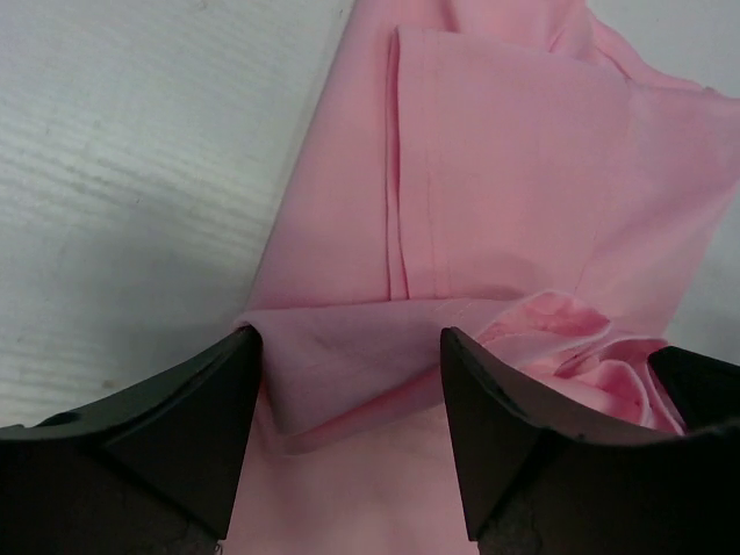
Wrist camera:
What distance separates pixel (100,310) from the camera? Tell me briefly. Along the camera's viewing axis, pixel (100,310) is 0.140 m out.
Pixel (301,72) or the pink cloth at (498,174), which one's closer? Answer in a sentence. Comparing the pink cloth at (498,174) and pixel (301,72), the smaller distance from the camera belongs to pixel (301,72).
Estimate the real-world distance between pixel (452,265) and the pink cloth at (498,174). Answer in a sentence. The direct distance between pixel (452,265) and the pink cloth at (498,174) works out to 0.043 m.
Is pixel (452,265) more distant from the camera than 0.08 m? Yep.
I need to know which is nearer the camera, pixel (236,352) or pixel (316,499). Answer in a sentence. Of the two, pixel (236,352) and pixel (316,499), the one nearest the camera is pixel (236,352).
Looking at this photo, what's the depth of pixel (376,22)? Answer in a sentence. Seen from the camera, pixel (376,22) lies at a depth of 0.170 m.
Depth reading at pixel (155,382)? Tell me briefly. Pixel (155,382) appears at a camera distance of 0.094 m.
